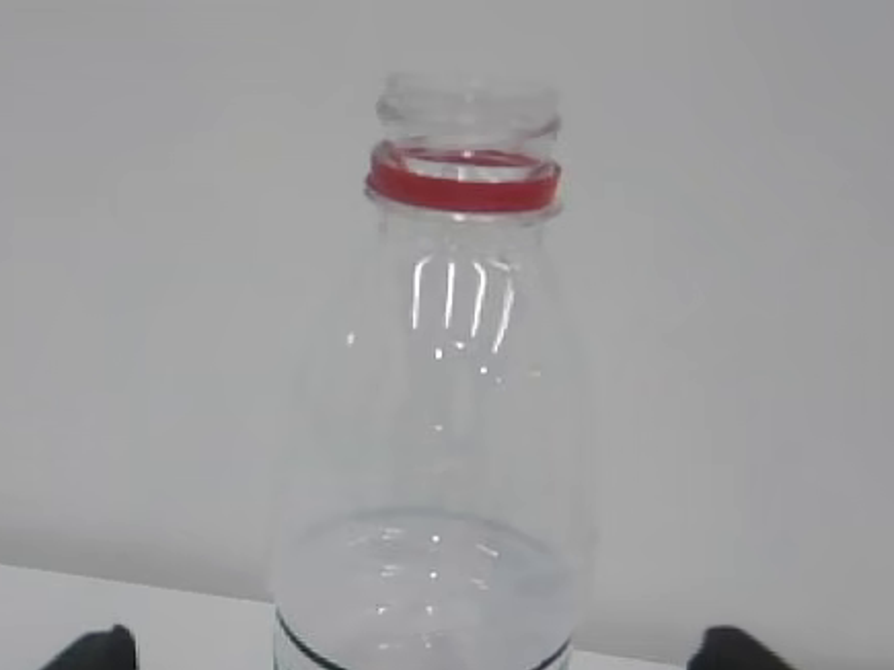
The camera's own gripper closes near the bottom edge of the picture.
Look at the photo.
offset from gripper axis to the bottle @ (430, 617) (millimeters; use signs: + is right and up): 6, -28
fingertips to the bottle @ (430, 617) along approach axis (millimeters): 53
